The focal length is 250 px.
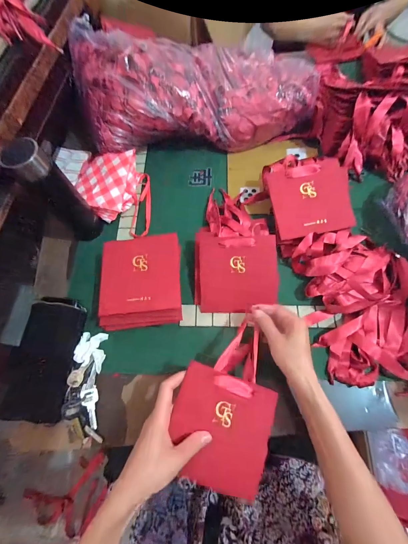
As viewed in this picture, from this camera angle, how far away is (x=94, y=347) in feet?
1.453

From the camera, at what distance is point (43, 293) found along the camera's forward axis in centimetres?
51.8

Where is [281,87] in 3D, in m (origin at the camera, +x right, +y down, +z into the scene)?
(0.160, -0.383, 0.519)

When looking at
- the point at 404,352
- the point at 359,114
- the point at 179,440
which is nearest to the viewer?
the point at 179,440

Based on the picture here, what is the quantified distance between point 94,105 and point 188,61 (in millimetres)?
219

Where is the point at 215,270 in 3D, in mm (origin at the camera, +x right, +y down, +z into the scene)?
(21, -2, 464)

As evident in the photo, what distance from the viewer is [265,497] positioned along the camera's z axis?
42.4 cm

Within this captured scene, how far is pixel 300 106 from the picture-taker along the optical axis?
53.7cm

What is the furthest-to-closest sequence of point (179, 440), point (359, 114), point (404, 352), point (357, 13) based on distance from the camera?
point (357, 13) > point (359, 114) > point (404, 352) > point (179, 440)

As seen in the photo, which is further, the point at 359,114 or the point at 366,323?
the point at 359,114

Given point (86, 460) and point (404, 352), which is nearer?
point (404, 352)

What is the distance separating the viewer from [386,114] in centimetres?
49.3

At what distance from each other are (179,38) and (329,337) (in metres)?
1.293

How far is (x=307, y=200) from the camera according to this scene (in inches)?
19.01

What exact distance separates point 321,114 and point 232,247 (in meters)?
0.394

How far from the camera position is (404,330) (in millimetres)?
401

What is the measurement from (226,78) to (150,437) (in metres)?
0.691

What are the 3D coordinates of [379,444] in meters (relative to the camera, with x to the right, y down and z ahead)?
(0.371, 0.365, 0.529)

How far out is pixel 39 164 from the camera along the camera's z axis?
377 millimetres

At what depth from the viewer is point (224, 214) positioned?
1.681 ft

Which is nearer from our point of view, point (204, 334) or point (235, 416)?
point (235, 416)

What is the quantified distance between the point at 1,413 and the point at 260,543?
0.885 metres

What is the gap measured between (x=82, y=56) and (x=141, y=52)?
145 mm
